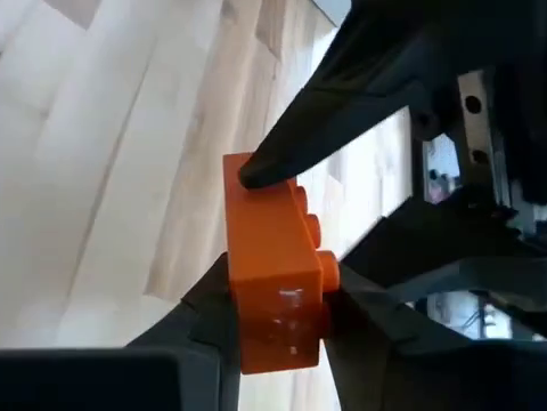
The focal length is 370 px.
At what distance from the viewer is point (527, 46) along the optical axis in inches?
3.78

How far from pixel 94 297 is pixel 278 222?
0.496 ft

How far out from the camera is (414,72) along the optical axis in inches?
3.95

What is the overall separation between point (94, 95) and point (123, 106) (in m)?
0.020

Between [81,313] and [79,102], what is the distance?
123 millimetres

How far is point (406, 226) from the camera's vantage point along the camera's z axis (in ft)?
0.485

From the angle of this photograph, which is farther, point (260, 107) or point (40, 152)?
point (260, 107)

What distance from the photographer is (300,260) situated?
0.087 metres

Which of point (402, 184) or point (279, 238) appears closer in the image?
point (279, 238)

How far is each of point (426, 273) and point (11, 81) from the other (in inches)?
8.62

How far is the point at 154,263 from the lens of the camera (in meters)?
0.233

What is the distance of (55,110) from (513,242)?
0.745 ft

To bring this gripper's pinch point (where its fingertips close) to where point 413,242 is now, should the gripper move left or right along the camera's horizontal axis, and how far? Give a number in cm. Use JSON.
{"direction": "right", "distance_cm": 4.8}

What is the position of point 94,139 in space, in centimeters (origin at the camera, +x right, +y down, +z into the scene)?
(-10.9, -4.0, 21.6)

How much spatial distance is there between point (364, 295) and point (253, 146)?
261mm

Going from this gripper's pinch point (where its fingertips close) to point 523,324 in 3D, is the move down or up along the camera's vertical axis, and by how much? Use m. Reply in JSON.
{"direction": "down", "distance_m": 0.027}

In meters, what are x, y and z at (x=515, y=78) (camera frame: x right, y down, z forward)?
(0.071, -0.038, 0.114)

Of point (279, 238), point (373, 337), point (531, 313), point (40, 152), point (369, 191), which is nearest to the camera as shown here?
point (373, 337)

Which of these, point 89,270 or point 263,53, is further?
point 263,53

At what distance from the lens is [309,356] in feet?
0.307

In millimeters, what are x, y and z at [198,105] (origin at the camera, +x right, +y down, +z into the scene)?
(-59, -78, 286)

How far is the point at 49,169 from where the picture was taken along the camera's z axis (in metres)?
0.194

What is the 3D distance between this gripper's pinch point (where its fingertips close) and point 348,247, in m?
0.321

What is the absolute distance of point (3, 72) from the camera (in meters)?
0.184

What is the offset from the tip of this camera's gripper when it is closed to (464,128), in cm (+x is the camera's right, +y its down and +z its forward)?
(6.2, -4.5, 2.1)

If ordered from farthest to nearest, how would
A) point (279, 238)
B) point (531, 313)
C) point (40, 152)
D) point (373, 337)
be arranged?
point (40, 152), point (531, 313), point (279, 238), point (373, 337)

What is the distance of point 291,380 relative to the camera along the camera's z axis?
311 millimetres
